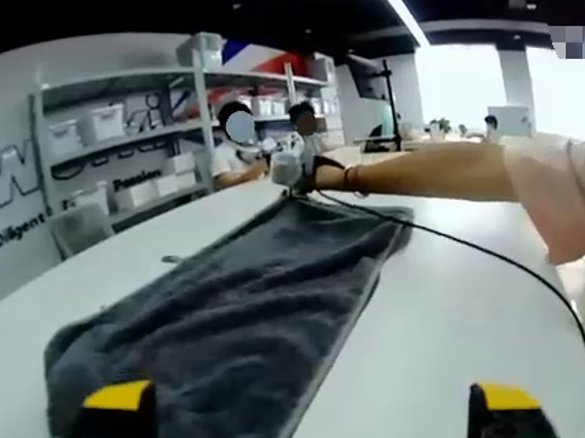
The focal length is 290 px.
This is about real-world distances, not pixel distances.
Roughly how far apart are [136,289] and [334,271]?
0.32 m

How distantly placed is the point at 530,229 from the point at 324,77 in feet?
17.20

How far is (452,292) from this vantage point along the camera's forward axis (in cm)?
25.7

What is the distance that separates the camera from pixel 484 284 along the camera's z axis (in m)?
0.26

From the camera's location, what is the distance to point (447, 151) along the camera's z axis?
0.39 m

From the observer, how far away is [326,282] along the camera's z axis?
320 millimetres

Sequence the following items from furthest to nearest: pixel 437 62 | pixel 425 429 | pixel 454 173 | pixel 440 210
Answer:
1. pixel 437 62
2. pixel 440 210
3. pixel 454 173
4. pixel 425 429

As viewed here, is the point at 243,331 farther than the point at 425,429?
Yes

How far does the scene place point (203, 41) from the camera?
2462 millimetres

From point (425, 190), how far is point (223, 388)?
396 mm

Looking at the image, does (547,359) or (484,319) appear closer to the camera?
(547,359)

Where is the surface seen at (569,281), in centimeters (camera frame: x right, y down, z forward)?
(31.5, 5.9, 20.8)

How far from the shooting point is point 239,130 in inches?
69.04

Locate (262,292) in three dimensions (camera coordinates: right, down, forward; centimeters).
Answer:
(-3.6, 8.4, 32.6)

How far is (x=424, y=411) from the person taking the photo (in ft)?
0.46

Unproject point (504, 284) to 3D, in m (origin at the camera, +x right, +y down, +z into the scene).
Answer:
(0.230, 0.065, 0.244)

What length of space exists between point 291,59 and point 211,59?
262.2 cm

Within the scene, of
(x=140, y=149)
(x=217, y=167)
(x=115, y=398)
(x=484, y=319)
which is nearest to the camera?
(x=115, y=398)

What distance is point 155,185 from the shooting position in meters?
2.21

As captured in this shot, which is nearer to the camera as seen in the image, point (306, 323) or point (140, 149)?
point (306, 323)

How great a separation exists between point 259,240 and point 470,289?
34.4 centimetres

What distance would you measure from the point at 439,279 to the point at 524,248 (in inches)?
6.50

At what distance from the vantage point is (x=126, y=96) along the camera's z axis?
7.871ft
